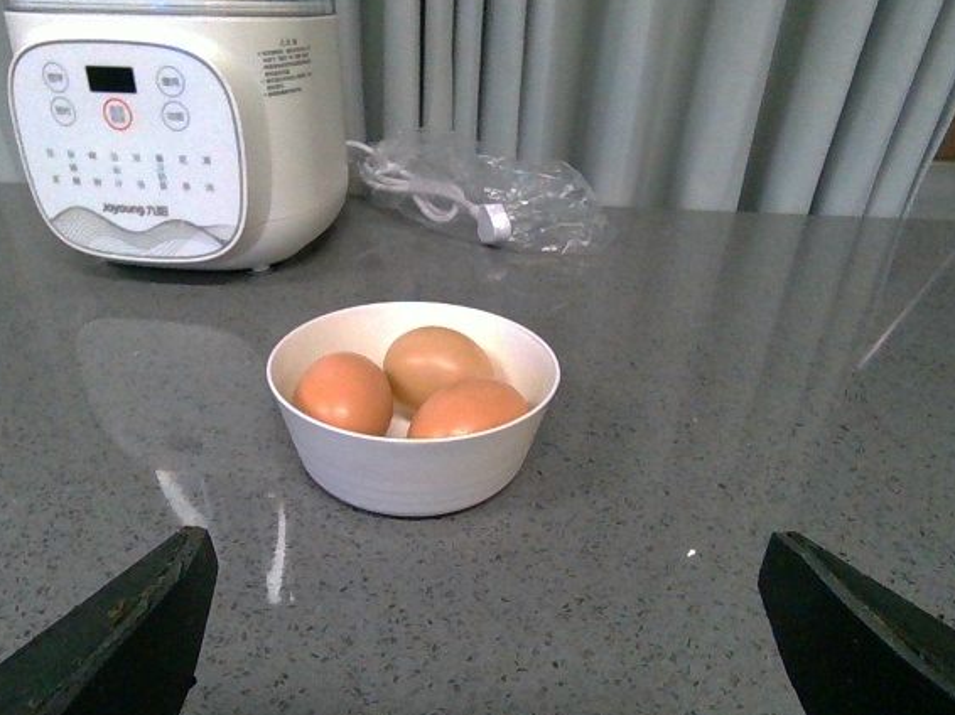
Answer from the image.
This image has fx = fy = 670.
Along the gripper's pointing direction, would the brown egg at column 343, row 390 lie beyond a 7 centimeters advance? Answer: Yep
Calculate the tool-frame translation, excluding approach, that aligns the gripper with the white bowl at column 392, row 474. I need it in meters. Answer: Left by 0.019 meters and down by 0.075 meters
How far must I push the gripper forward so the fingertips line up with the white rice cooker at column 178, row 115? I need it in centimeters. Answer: About 35.6 centimeters
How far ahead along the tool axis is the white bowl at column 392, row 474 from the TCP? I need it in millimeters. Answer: About 120 millimeters
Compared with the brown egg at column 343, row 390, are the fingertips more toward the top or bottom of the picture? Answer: Bottom
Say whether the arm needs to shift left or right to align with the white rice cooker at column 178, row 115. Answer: Left
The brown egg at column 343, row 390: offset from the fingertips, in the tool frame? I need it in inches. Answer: Left by 1.6 inches, down by 2.5 inches and forward by 6.2 inches
